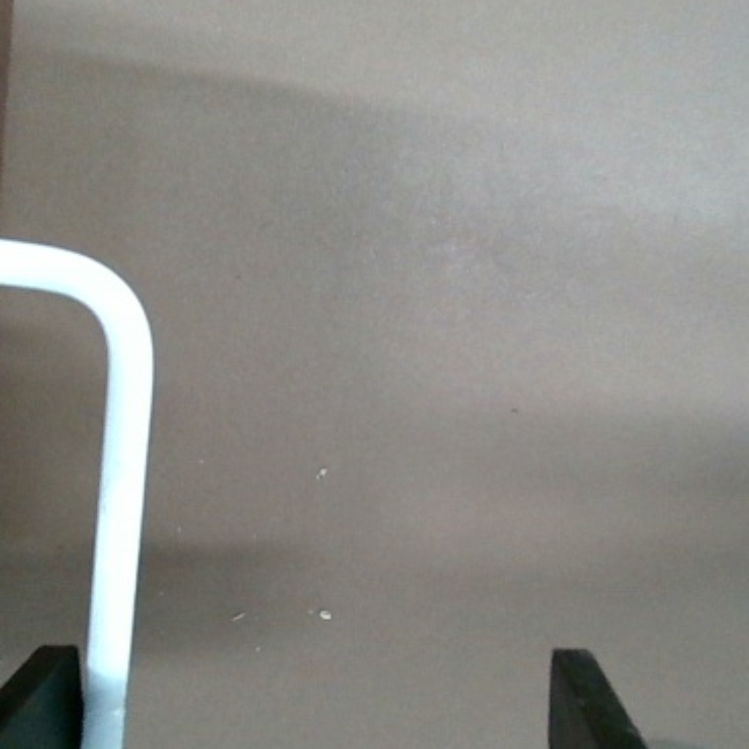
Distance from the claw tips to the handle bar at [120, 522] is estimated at 6 cm.
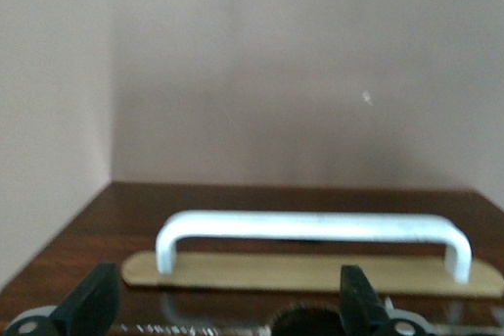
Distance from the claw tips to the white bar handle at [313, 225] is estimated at 6 cm.
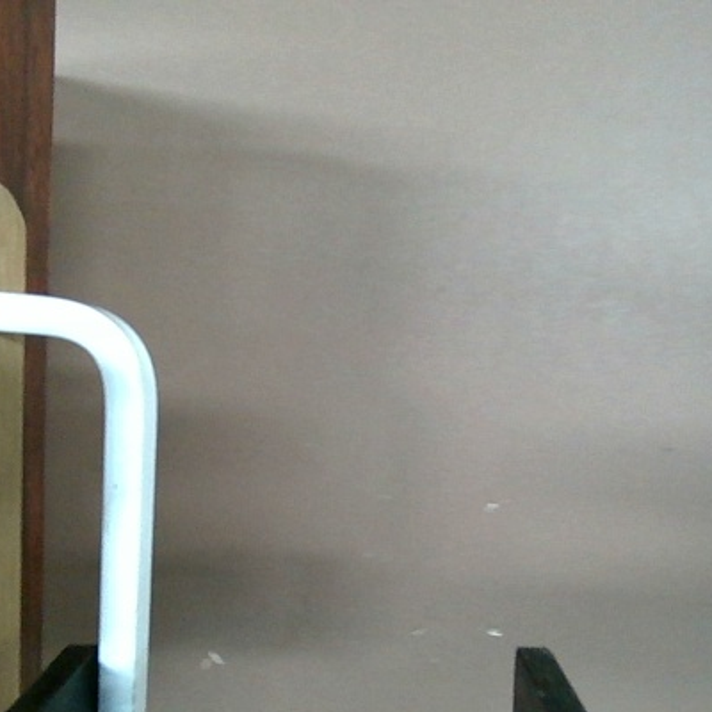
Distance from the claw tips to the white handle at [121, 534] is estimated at 6 cm.
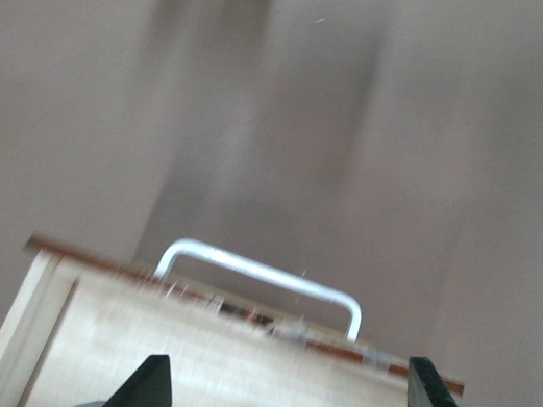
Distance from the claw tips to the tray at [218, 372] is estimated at 20 cm.
